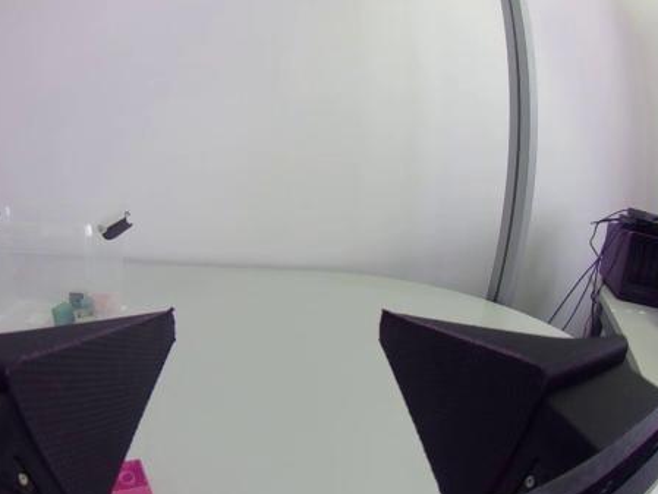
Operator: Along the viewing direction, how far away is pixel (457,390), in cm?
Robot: about 7 centimetres
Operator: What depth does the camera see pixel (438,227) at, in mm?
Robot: about 880 millimetres
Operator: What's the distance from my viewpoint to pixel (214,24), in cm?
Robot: about 63 centimetres
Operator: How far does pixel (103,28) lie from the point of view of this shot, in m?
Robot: about 0.56 metres
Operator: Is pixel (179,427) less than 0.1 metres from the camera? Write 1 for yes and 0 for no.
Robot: 0
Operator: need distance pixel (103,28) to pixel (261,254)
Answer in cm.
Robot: about 74 centimetres
